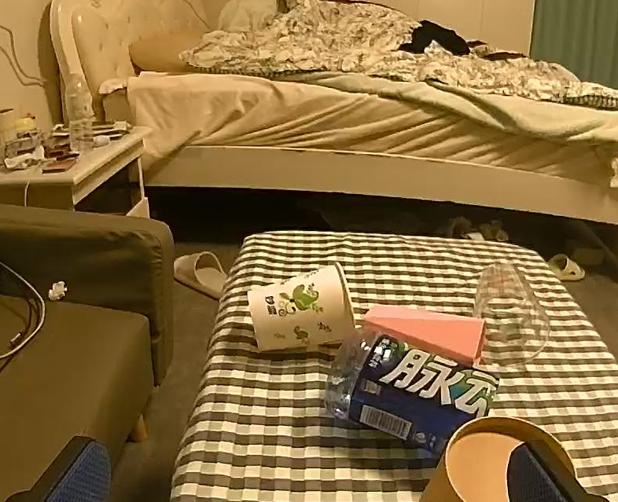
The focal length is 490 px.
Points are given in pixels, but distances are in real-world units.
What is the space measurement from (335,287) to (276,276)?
0.475 feet

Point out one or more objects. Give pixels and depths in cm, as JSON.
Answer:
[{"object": "unmade bed", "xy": [381, 113], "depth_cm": 141.5}]

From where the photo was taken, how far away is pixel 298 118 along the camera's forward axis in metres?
1.44

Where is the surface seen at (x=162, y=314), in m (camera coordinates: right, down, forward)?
(-0.266, 0.112, 0.845)

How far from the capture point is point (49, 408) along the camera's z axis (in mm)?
585

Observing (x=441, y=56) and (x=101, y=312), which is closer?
(x=101, y=312)

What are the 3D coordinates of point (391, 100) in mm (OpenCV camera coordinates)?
(248, -461, 1408)

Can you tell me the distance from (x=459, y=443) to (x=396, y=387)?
7.1cm

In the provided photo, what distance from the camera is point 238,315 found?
0.45 metres

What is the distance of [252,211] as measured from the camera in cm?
184.0

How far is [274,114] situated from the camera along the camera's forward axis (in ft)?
4.72

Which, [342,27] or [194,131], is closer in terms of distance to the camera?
[194,131]

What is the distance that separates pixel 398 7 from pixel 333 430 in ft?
9.07

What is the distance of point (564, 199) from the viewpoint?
1.45 meters

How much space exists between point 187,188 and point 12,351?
1173mm

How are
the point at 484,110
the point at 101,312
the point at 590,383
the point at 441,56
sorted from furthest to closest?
the point at 441,56
the point at 484,110
the point at 101,312
the point at 590,383

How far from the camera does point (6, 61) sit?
3.682ft

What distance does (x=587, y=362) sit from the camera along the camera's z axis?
40.5 cm
